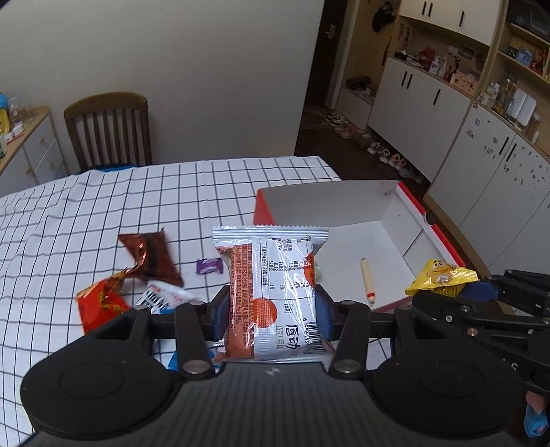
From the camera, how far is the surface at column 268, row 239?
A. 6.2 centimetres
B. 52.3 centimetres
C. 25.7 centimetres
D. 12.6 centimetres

D

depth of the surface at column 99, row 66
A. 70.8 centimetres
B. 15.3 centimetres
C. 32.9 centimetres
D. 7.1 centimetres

A

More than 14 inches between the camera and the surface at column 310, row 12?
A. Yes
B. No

A

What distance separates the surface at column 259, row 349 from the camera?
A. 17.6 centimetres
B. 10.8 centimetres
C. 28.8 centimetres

B

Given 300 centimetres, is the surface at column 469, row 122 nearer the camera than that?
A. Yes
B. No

A

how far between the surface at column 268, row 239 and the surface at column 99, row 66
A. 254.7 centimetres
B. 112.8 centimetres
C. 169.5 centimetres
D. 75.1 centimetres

B

